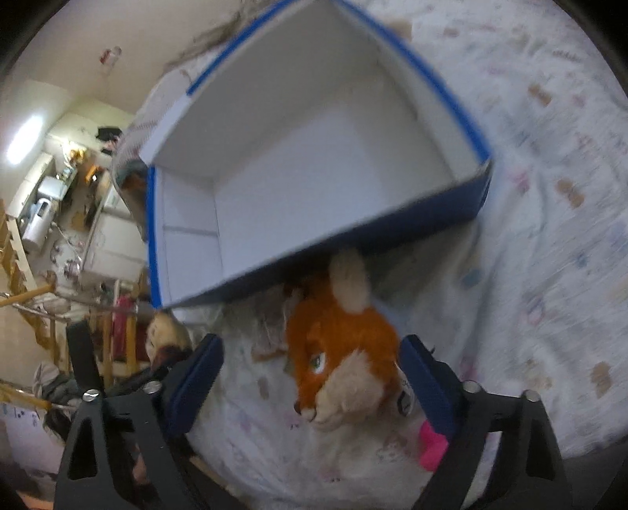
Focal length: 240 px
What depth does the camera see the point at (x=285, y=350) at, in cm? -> 24.8 centimeters.
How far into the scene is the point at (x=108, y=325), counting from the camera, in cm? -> 143.5 centimeters, roughly.
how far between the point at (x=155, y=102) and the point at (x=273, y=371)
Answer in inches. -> They're about 39.2 inches apart.
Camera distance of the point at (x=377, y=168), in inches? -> The camera is 8.4 inches from the point at (x=377, y=168).
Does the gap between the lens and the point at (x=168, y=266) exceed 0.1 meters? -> yes
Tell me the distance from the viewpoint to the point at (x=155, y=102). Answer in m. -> It's 0.598 meters away.
